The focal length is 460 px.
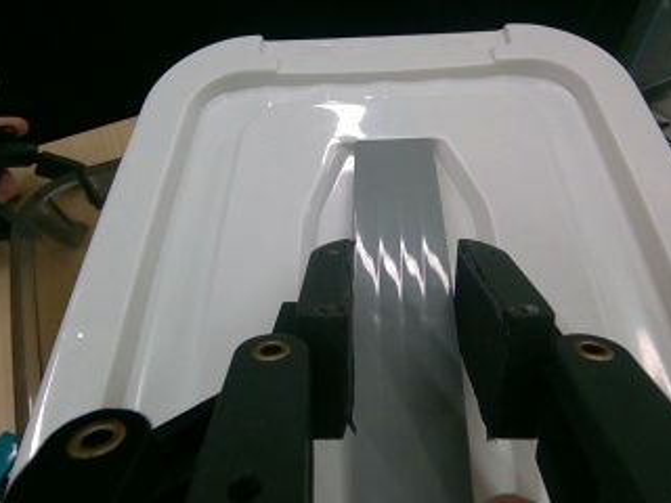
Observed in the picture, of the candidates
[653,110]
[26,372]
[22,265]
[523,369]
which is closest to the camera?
[523,369]

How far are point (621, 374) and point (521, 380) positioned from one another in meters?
0.016

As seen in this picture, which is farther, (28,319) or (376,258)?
(28,319)

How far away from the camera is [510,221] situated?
0.168 meters

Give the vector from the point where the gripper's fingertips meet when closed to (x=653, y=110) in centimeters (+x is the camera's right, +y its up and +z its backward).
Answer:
(109.0, 50.1, -139.0)

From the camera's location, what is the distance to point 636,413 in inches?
2.14

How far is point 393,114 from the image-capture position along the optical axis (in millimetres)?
208

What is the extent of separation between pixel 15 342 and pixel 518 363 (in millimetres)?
197

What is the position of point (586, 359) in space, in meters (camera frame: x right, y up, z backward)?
(0.037, -0.016, -0.065)

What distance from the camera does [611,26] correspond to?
1.161 m

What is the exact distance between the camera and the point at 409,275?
12.3cm

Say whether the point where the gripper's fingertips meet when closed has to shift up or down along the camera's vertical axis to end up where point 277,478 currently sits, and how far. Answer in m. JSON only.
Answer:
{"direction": "down", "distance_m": 0.017}

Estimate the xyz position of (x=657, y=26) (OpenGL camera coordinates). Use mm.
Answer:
(910, 639, -1215)

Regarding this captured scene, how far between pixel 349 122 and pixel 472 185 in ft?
0.213

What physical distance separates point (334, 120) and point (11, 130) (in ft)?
1.102

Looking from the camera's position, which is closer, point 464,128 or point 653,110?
point 464,128

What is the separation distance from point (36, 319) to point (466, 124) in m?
0.202

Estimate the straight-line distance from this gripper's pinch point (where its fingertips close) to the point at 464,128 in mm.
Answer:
113

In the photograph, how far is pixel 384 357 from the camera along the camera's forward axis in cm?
10.3

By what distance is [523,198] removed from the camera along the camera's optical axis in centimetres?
17.3

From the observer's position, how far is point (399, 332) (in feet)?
0.355

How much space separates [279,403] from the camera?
59 millimetres

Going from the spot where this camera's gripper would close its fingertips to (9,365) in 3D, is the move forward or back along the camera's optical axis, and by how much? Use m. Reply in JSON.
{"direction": "forward", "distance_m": 0.219}

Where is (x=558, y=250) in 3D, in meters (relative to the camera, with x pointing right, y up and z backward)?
(0.081, 0.000, -0.159)

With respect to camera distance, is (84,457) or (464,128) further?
(464,128)

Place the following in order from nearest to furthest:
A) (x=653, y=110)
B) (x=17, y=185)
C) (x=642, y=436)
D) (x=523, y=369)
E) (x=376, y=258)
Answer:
(x=642, y=436)
(x=523, y=369)
(x=376, y=258)
(x=17, y=185)
(x=653, y=110)
